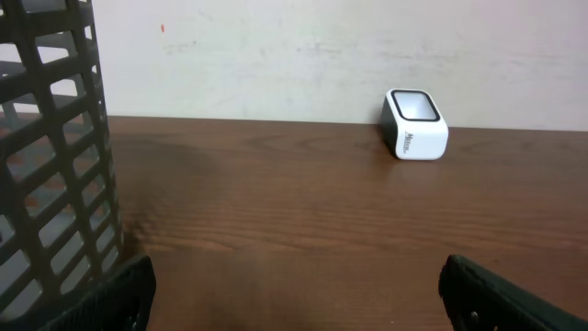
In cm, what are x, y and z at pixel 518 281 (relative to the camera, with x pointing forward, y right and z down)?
(30.5, 22.9, 12.0)

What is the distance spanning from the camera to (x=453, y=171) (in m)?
0.49

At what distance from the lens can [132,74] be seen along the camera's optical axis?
0.56m

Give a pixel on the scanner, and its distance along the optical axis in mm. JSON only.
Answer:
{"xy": [417, 124], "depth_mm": 487}

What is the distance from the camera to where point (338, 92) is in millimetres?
600

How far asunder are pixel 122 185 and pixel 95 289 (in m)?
0.38

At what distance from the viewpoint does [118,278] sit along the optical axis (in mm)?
80

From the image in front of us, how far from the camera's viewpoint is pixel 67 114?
16.0 cm

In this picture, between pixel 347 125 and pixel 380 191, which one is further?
pixel 347 125

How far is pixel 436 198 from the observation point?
0.42m

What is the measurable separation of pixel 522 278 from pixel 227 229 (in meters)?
0.32

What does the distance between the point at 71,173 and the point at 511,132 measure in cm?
76.8

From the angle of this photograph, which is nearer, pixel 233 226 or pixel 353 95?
pixel 233 226

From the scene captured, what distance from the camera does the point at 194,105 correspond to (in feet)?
1.96

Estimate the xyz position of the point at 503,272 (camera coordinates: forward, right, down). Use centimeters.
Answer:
(31.3, 22.0, 11.3)

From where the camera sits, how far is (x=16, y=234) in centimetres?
13.3

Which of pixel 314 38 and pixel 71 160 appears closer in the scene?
pixel 71 160

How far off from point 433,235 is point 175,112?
516mm

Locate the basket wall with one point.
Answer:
(50, 175)
